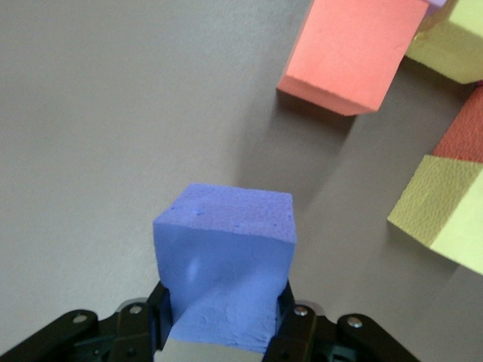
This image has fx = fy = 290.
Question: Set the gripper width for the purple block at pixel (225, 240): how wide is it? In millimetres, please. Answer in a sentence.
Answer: Measured across, the purple block at pixel (225, 240) comes to 57 millimetres.

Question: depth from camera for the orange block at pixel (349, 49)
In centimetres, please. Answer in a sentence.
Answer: Along the camera's viewing axis, the orange block at pixel (349, 49) is 16.3 centimetres out.

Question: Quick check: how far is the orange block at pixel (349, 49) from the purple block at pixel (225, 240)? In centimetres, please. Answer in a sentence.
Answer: Measured in 3D, the distance from the orange block at pixel (349, 49) to the purple block at pixel (225, 240) is 12.7 centimetres.

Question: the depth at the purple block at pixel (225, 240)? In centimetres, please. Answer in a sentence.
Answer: Relative to the camera, the purple block at pixel (225, 240) sits at a depth of 12.1 centimetres.

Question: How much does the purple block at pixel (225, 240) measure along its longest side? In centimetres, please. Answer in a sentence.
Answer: Lengthwise, the purple block at pixel (225, 240) comes in at around 8.1 centimetres.

